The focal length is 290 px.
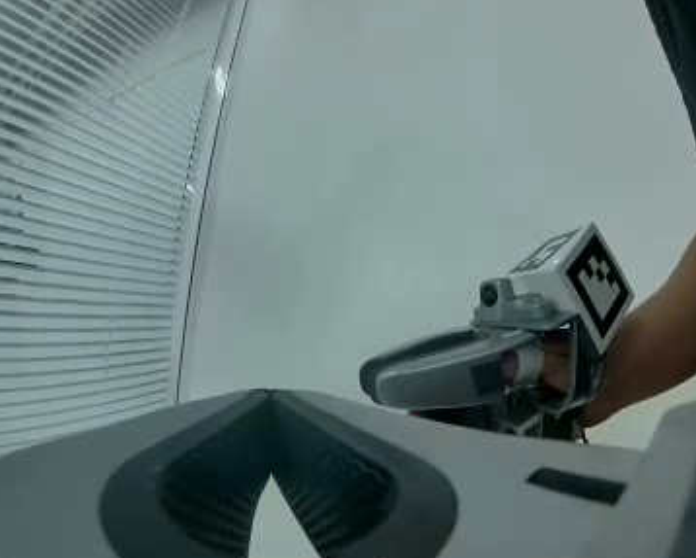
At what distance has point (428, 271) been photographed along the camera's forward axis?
2.041 feet

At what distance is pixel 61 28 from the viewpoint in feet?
0.69

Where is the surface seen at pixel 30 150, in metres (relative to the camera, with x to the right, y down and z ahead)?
(-0.432, -0.173, 0.232)

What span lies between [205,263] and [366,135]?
482 millimetres

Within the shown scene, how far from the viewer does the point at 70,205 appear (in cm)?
31.3

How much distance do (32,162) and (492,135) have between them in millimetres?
878

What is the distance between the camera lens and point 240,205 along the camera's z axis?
63.6 centimetres

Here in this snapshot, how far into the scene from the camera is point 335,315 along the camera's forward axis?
2.051ft

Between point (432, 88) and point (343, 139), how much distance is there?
0.26m

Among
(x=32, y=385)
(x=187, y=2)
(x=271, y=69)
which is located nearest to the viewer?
(x=32, y=385)

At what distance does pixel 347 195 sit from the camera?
0.63 metres

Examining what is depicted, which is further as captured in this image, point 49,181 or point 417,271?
point 417,271

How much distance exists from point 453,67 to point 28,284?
3.210 ft

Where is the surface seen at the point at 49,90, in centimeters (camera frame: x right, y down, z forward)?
(-42.2, -27.4, 23.3)

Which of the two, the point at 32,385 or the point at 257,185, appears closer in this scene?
the point at 32,385

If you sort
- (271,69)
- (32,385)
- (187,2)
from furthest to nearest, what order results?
(271,69), (187,2), (32,385)

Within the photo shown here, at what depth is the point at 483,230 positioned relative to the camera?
2.011ft

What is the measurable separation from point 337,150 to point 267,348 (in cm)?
47.5

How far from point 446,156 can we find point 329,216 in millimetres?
294

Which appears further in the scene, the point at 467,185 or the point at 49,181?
the point at 467,185

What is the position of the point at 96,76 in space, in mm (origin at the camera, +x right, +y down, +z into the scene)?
(-398, -332, 297)

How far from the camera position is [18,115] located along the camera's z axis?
7.92 inches

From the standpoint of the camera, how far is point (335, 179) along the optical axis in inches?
24.60
